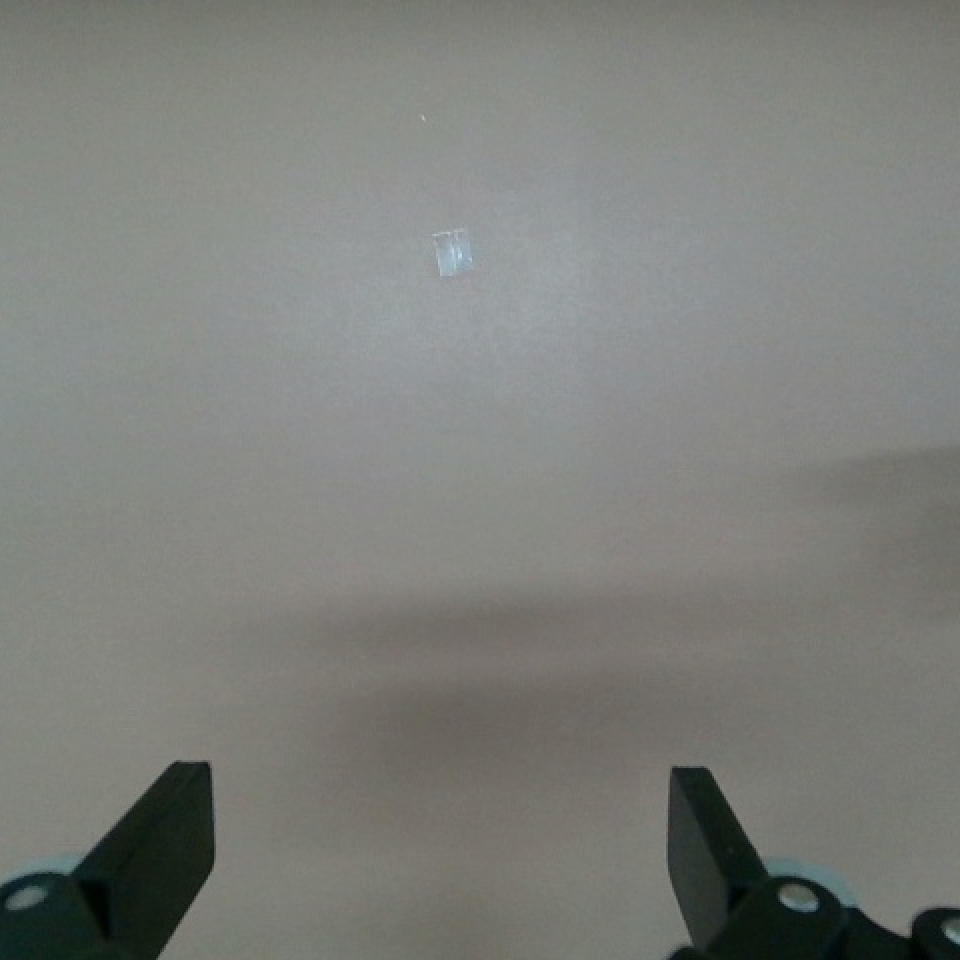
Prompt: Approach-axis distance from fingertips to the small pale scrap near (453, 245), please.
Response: 38.8 cm along the approach axis.

